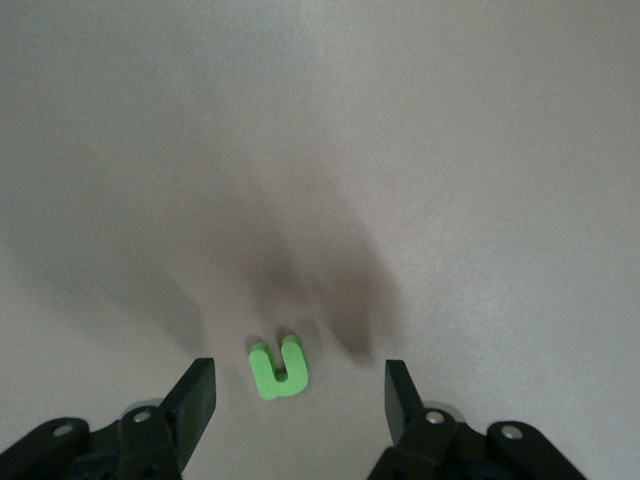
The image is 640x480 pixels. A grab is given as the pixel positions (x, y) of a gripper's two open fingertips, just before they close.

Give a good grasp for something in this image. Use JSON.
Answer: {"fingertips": [[231, 375], [331, 354]]}

